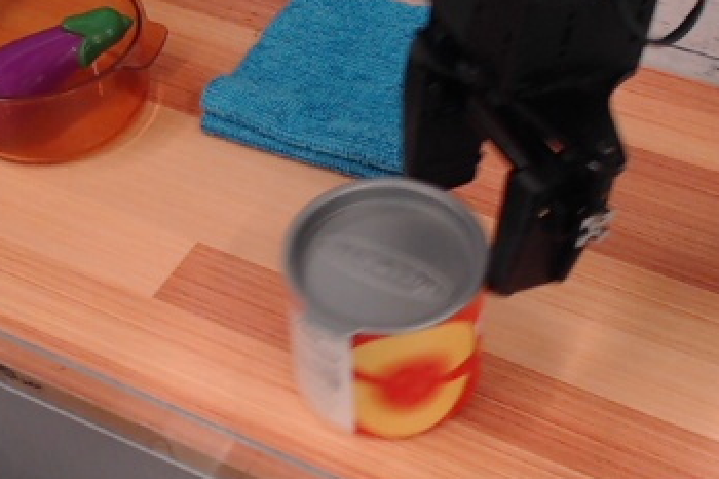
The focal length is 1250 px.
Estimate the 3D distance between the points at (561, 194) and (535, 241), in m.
0.017
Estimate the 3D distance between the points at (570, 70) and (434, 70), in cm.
5.0
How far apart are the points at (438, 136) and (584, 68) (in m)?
0.066
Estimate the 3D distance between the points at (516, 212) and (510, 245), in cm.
1.3
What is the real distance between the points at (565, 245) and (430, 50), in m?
0.074
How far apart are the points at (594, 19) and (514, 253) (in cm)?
7.0
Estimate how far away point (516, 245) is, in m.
0.360
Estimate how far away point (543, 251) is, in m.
0.376
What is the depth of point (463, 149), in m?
0.419
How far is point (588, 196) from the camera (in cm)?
34.2
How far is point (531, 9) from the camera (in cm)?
33.6
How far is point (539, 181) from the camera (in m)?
0.345
